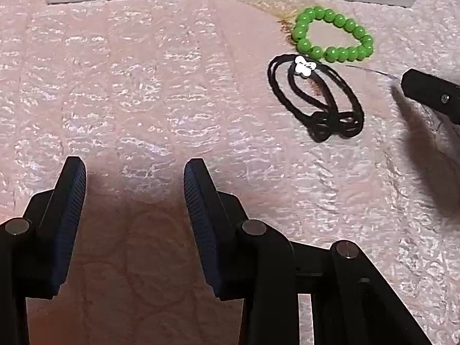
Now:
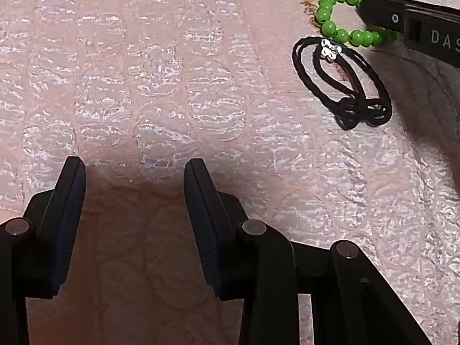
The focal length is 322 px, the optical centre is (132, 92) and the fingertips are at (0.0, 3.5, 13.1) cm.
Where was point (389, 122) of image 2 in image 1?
[361, 134]
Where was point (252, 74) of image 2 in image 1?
[227, 91]
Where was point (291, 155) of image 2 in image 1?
[264, 166]
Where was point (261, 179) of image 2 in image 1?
[234, 188]
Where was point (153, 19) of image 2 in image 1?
[136, 40]
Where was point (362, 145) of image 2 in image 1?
[334, 156]
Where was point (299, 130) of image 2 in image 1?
[272, 143]
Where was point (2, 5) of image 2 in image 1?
out of view
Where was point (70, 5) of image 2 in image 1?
[58, 25]
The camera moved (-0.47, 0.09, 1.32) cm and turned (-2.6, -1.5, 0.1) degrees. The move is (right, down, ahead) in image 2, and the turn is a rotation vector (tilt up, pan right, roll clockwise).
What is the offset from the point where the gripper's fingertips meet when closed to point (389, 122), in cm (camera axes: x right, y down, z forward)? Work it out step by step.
Same point in image 1: (361, 134)
Lens distortion: too large to triangulate
Depth by eye ≈ 13.6 cm
Right of the camera ≈ 14.3 cm
Down from the camera ≈ 1.7 cm
From the fingertips = (right, down, depth) − fingertips = (14.3, 1.7, 13.6) − (0.0, 3.5, 13.1) = (14.3, -1.8, 0.5) cm
Would closing now pinch that exact spot? no
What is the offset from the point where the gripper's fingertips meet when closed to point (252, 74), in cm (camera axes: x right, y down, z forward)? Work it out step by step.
Same point in image 1: (227, 91)
Lens distortion: too large to triangulate
Depth by eye ≈ 15.7 cm
Right of the camera ≈ 6.2 cm
Down from the camera ≈ -0.9 cm
From the fingertips = (right, down, depth) − fingertips = (6.2, -0.9, 15.7) − (0.0, 3.5, 13.1) = (6.2, -4.4, 2.6) cm
Would closing now pinch that exact spot? no
